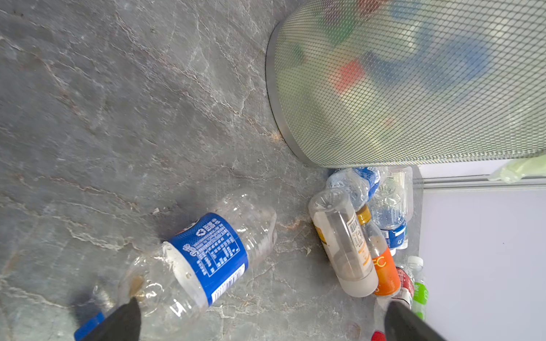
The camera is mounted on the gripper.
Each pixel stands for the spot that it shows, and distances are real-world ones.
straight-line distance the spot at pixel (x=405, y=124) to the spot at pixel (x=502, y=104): 65mm
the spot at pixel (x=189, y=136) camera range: 228mm
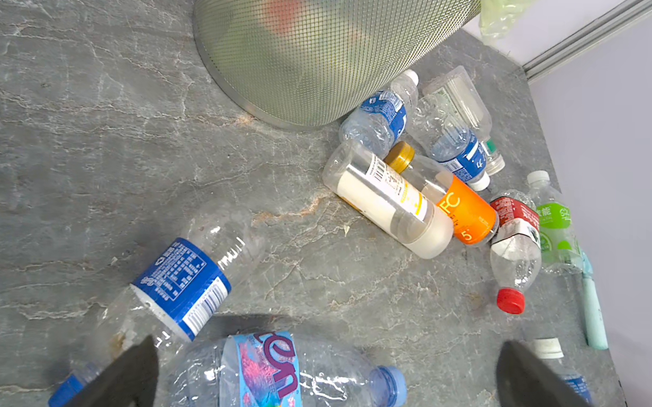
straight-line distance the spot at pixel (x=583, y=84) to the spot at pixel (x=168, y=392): 972mm
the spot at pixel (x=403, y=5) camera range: 241mm
